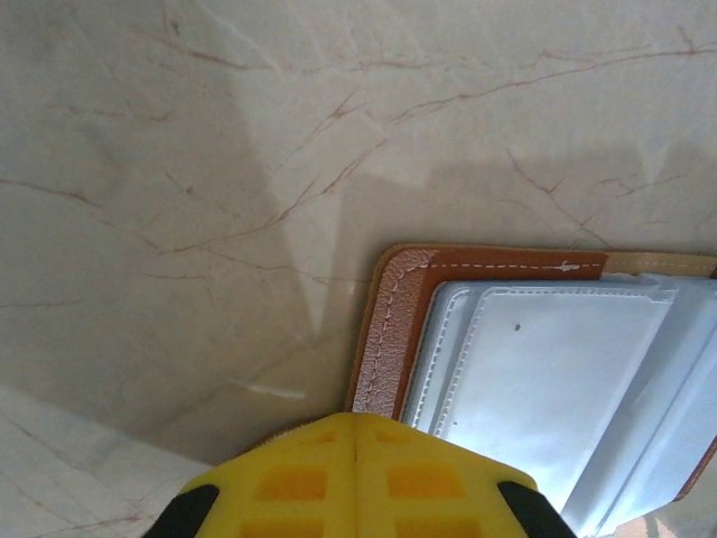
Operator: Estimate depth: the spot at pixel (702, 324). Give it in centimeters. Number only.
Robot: 11.5
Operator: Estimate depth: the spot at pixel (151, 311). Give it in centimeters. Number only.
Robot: 7.2
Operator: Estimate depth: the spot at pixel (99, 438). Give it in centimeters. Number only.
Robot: 7.9
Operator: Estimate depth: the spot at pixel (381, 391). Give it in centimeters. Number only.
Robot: 9.3
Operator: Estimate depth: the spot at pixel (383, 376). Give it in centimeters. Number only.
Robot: 9.2
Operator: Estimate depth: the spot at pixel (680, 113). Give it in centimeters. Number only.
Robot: 9.5
